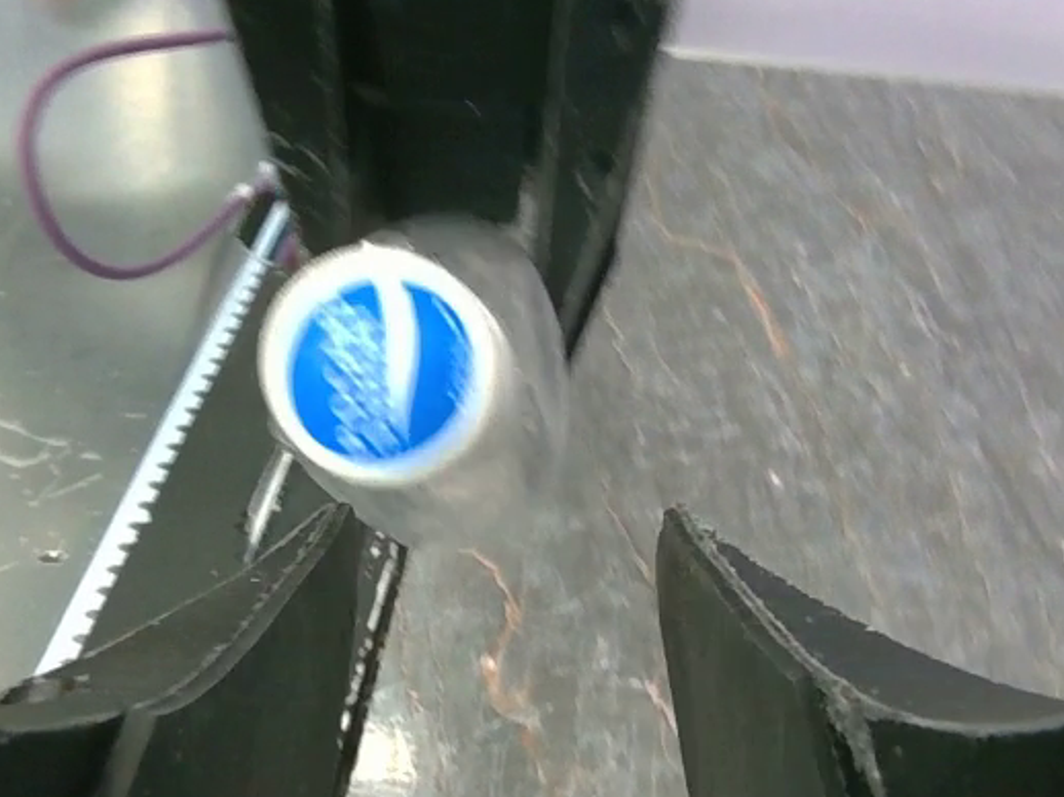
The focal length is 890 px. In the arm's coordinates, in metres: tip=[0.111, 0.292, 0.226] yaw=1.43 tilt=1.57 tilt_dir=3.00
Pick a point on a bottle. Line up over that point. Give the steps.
Bottle: pixel (415, 381)
Going straight down, the gripper lands at: (508, 519)
Gap right in the image ≈ -0.013 m
Gap up in the image ≈ -0.007 m (as if seen from straight overhead; perspective puts the point's pixel above the landing spot)
Image right, in the arm's axes = (cos(yaw), sin(yaw)) = (cos(1.43), sin(1.43)) = (0.140, 0.990)
Image up, in the arm's axes = (-sin(yaw), cos(yaw)) = (-0.990, 0.140)
Move = gap right × image right + gap up × image up = -0.013 × (0.140, 0.990) + (-0.007) × (-0.990, 0.140) = (0.005, -0.014) m
Target = tip + move = (0.111, 0.292) + (0.005, -0.014) = (0.116, 0.278) m
Length of the move = √(0.005² + (-0.014)²) = 0.015 m
Lined up to begin with (within 0.02 m)? 0.015 < 0.02, so yes
